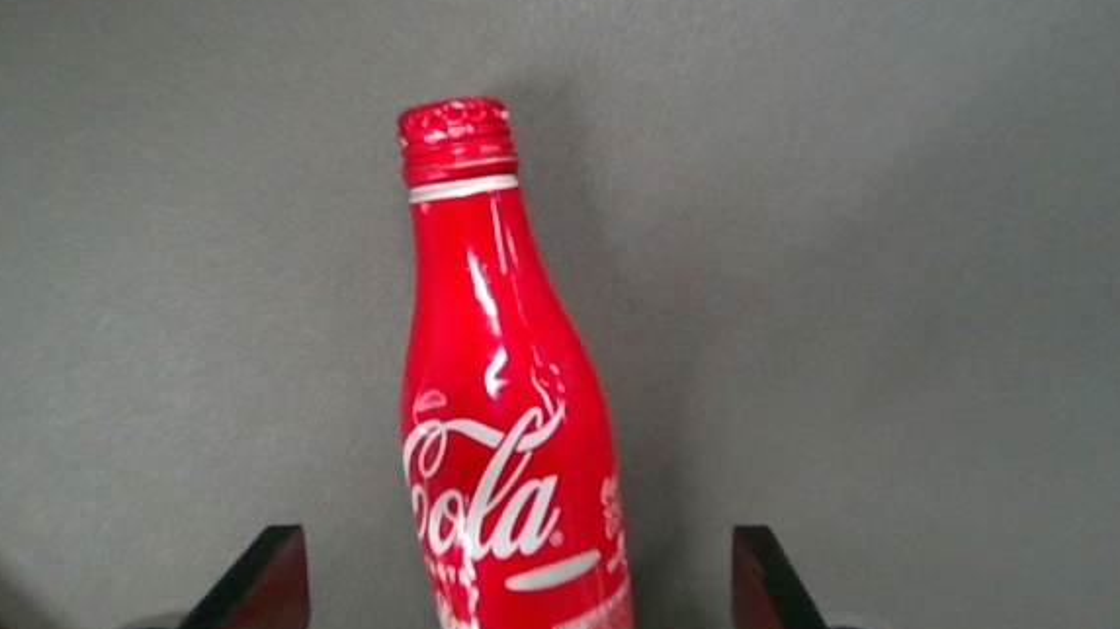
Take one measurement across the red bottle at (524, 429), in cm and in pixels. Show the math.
Actual size ≈ 4.6 cm
Opposite edges: (402, 449), (608, 417)
Size in the image = √((608 - 402)² + (449 - 417)²) = 208 px
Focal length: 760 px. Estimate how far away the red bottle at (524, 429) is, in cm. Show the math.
Distance = focal length · actual size / size in the image = 760 · 4.6 / 208 = 16.8 cm
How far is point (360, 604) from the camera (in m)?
0.218
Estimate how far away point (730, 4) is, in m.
0.203
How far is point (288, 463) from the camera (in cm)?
21.6
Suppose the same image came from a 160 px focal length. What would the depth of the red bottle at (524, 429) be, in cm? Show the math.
Distance = focal length · actual size / size in the image = 160 · 4.6 / 208 = 3.5 cm
